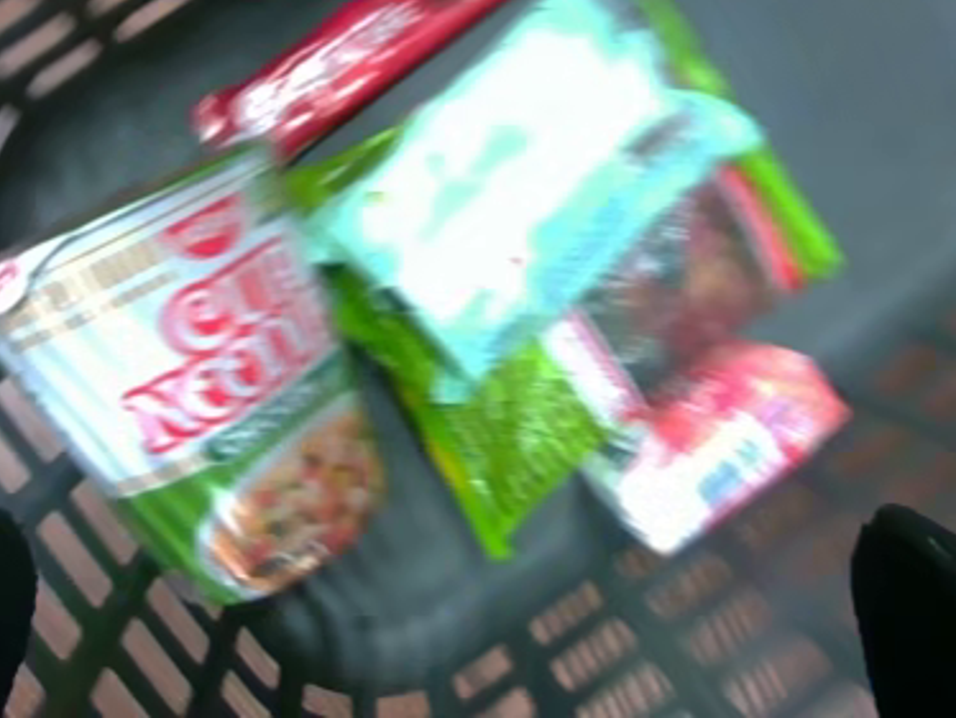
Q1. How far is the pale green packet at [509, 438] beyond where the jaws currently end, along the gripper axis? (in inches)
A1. 5.7

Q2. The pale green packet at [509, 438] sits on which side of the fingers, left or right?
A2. right

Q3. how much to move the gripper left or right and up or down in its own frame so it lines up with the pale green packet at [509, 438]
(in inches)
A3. 0.8 right; 3.9 down

